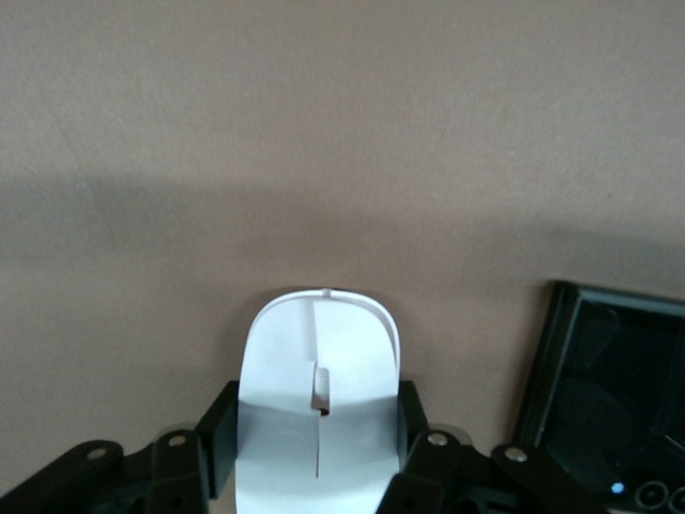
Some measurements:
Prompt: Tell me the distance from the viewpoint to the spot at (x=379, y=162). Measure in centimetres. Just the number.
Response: 14.5

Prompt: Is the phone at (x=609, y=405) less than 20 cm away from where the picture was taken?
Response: Yes

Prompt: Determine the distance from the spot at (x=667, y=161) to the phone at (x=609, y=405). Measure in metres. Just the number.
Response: 0.092

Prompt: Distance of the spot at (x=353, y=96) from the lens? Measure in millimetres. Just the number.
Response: 141

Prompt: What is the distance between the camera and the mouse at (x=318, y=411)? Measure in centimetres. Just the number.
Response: 13.7

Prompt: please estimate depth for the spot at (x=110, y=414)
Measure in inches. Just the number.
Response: 6.2

